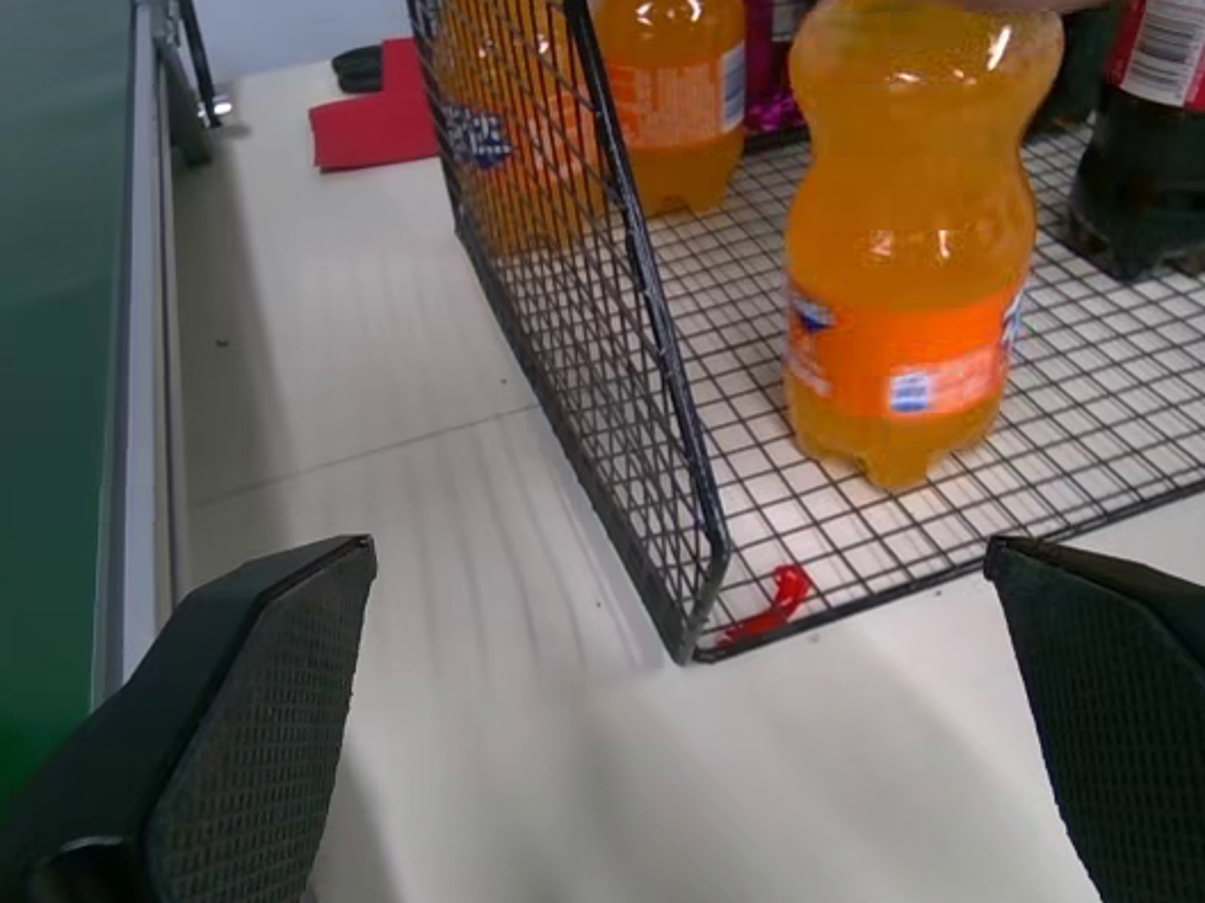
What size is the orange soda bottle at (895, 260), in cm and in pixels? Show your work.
Actual size ≈ 12.6 cm
Edge pixels: (865, 472), (934, 0)
Apparent size = √((934 - 865)² + (472 - 0)²) = 477 px
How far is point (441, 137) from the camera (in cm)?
37.7
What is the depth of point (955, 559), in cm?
24.9
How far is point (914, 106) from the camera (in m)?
0.20
